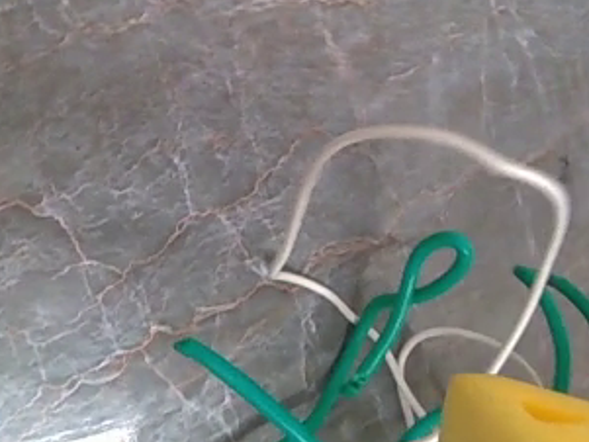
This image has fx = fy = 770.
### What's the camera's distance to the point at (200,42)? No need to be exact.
~0.14 meters

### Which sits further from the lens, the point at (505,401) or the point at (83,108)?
the point at (83,108)

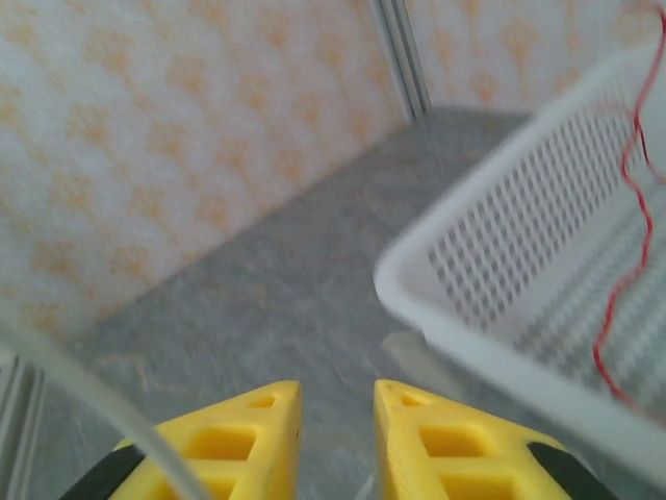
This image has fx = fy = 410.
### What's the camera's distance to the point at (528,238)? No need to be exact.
~0.30 meters

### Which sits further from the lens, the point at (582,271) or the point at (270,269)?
the point at (270,269)

